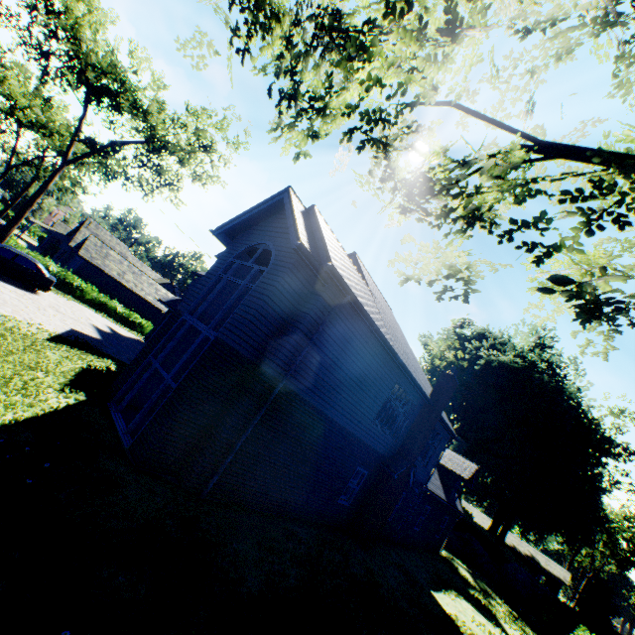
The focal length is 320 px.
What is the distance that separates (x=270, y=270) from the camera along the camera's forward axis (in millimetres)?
9367

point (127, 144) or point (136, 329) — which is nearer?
point (127, 144)

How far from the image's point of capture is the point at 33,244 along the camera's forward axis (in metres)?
48.7

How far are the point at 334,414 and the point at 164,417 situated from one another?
5556 millimetres

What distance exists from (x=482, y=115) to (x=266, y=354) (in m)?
7.63

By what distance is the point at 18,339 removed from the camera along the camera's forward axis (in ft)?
36.4

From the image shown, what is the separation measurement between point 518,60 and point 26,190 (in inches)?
2721

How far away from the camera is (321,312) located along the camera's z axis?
945 cm

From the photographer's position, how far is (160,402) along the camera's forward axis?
12.1 meters

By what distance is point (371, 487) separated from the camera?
14359mm

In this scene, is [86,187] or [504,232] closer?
[504,232]

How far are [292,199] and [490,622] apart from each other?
72.3 feet

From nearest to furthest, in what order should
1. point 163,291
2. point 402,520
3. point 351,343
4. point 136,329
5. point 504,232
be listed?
1. point 504,232
2. point 351,343
3. point 402,520
4. point 136,329
5. point 163,291

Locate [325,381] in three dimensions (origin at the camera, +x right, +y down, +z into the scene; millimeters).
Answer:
(276, 2096, 10398)

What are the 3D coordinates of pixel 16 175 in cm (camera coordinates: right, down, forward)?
(-6663, -3150, 7025)

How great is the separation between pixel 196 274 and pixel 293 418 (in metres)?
20.2

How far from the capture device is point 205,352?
8688mm

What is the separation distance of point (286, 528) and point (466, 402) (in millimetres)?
48754

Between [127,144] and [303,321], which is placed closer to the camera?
[303,321]

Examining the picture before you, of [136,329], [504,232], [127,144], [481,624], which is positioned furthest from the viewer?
[136,329]

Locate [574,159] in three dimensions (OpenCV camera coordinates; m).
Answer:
(2.18, -1.34, 2.68)

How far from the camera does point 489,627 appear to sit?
590 inches

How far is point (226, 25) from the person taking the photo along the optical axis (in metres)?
4.87
